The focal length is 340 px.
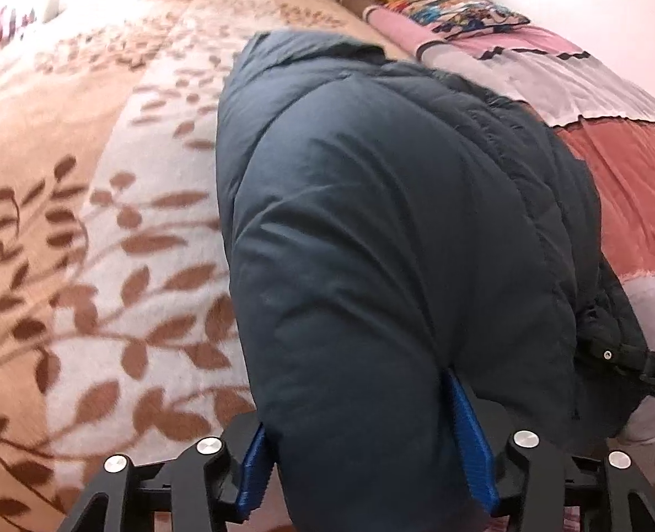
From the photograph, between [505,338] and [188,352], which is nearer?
[505,338]

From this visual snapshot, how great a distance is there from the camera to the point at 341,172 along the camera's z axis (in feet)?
0.367

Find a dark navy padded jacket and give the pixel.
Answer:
(399, 220)

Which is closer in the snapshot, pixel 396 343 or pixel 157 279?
pixel 396 343

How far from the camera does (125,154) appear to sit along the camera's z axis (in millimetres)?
249

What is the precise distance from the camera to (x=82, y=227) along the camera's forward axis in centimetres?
19.7

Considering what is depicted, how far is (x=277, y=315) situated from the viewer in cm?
10.7

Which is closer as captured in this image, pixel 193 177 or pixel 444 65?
pixel 193 177

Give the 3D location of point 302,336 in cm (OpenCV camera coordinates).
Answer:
(-0.8, 2.2, 10.3)

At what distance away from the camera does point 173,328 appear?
0.574ft

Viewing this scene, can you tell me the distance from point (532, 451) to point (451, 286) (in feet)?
0.223

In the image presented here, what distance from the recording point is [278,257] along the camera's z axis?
111 millimetres

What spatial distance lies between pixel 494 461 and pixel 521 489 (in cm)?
1.1

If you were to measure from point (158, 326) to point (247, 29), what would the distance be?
61.6 cm

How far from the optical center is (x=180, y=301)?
18.7 cm

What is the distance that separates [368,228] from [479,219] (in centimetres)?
4.9

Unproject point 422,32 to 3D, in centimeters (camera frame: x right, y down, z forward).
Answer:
(23.5, -65.9, 74.3)

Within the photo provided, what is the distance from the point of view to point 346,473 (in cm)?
9.2
